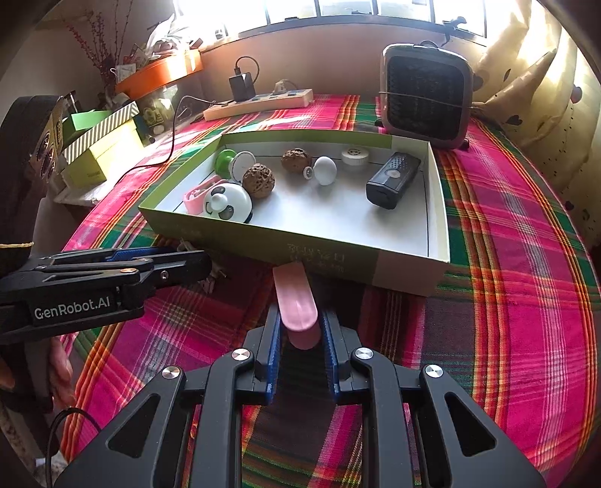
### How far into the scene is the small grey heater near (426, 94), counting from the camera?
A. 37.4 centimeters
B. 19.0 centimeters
B. 19.0 centimeters

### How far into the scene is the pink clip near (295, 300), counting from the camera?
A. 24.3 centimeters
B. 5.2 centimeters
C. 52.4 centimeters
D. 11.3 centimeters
D. 11.3 centimeters

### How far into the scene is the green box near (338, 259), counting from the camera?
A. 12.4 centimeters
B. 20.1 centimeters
A. 12.4 centimeters

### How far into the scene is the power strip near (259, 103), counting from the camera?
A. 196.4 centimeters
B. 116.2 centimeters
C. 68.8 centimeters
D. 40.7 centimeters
D. 40.7 centimeters

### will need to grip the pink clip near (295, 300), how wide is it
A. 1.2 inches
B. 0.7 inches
B. 0.7 inches

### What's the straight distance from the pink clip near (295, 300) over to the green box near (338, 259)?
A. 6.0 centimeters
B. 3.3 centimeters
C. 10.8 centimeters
B. 3.3 centimeters

